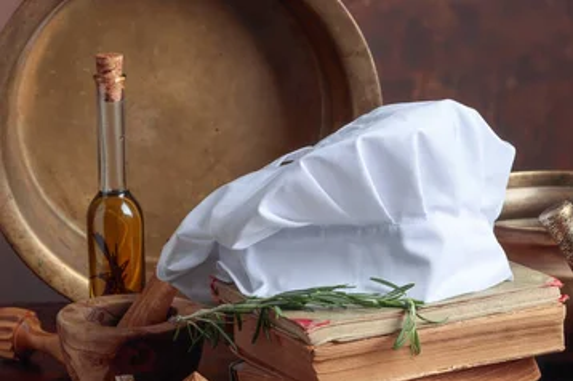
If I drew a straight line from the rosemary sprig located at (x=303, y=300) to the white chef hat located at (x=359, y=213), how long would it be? Approximately 0.3 ft.
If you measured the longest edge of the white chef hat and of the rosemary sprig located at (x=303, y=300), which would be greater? The white chef hat is bigger.
